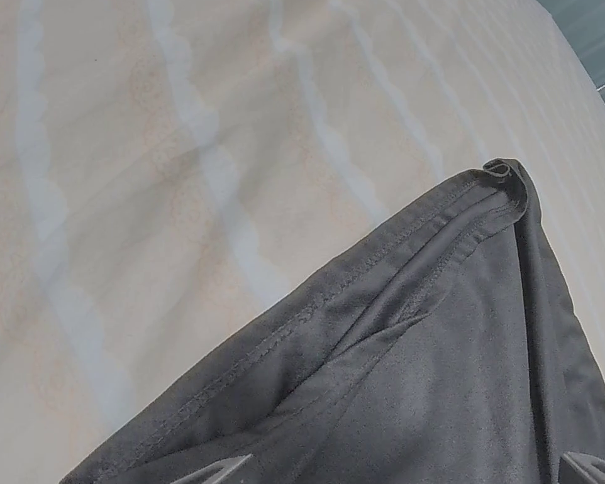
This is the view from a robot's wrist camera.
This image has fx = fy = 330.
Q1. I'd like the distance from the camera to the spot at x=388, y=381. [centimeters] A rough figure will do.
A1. About 15 cm.

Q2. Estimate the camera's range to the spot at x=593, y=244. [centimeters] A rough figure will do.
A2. About 31 cm.

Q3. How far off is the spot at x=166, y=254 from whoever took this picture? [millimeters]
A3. About 135 mm.

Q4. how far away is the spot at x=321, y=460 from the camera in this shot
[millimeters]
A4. About 120 mm.

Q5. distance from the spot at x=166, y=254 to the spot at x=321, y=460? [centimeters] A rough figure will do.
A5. About 11 cm.

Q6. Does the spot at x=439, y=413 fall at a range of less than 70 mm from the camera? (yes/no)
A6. No.

